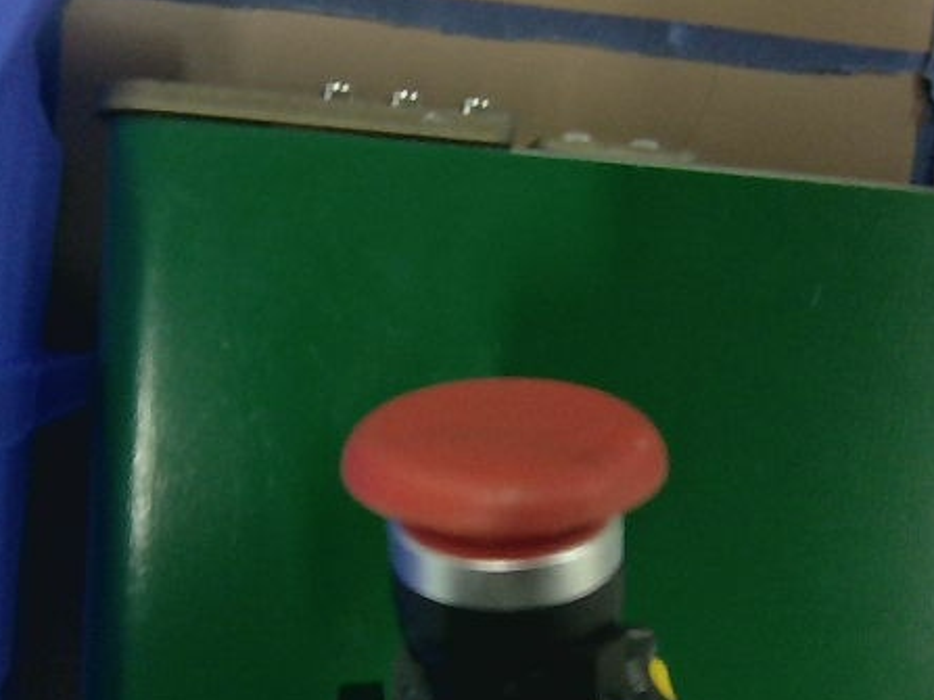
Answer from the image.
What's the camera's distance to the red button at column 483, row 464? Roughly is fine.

roughly 133mm

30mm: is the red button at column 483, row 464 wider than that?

yes

